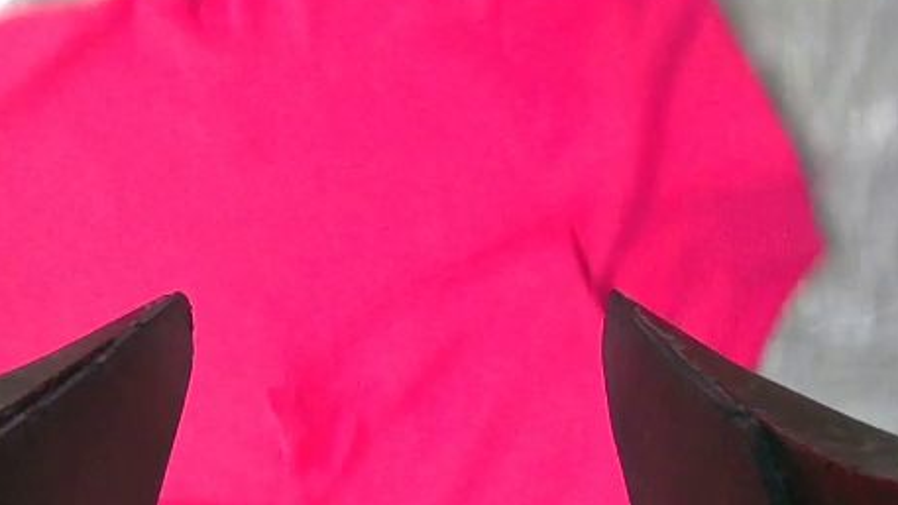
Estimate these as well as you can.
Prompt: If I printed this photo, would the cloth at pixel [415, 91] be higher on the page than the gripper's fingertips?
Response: Yes.

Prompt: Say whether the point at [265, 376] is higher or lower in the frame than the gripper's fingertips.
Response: Lower.

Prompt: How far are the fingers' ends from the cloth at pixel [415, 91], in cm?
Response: Roughly 15 cm.

